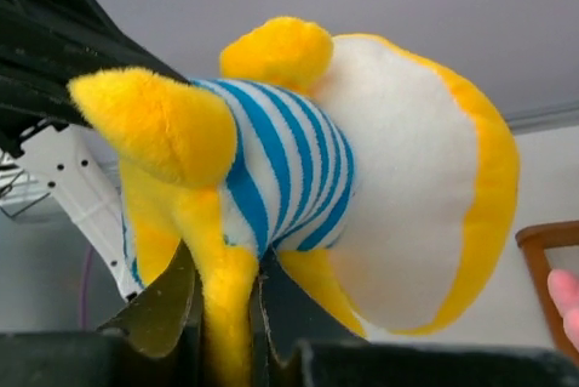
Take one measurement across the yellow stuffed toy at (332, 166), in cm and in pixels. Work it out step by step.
Physical span ≈ 12.9 cm
Edges: (131, 266), (480, 93)
Span in pixels = √((480 - 131)² + (266 - 93)²) = 390 px
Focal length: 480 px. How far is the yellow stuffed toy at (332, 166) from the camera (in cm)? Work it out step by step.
Distance from the camera = focal length × physical span / span in pixels = 480 × 12.9 / 390 = 15.9 cm
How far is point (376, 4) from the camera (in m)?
0.594
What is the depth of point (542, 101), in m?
0.695
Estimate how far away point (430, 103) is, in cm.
15.7
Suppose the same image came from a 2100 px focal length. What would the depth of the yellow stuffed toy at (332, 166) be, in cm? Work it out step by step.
Distance from the camera = focal length × physical span / span in pixels = 2100 × 12.9 / 390 = 69.5 cm
